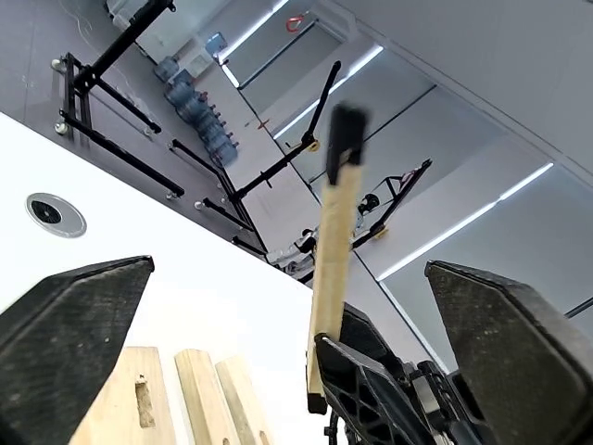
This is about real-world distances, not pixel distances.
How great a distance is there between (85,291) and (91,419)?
7.29 inches

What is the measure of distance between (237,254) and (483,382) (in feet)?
2.026

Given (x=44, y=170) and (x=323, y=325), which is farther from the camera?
(x=44, y=170)

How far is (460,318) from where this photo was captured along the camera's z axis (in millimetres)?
77

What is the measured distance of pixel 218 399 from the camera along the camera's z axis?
0.301m

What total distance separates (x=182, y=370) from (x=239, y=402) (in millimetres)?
82

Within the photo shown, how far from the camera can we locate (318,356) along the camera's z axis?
0.470ft

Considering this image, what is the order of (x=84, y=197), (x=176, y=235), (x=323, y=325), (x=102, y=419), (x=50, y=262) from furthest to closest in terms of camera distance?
(x=176, y=235), (x=84, y=197), (x=50, y=262), (x=102, y=419), (x=323, y=325)

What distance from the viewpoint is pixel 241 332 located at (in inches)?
18.19

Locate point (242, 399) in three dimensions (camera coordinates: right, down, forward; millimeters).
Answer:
(-64, 185, 335)

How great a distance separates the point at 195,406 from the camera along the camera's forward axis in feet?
0.914

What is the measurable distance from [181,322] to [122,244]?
0.122 metres

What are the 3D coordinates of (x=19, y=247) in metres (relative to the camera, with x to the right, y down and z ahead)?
(-0.241, 0.004, 0.244)

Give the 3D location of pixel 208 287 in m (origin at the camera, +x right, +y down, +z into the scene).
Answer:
(-0.144, 0.074, 0.464)

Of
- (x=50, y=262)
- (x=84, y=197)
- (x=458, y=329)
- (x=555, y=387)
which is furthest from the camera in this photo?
(x=84, y=197)

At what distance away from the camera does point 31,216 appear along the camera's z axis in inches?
10.72

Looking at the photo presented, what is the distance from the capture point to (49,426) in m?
0.050

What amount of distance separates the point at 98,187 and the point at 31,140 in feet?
0.274

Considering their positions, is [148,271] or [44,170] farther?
[44,170]

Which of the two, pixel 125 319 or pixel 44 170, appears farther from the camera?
pixel 44 170

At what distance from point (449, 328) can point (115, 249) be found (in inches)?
14.46

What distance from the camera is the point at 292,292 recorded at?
0.838m

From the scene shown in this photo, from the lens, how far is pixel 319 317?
0.147 m
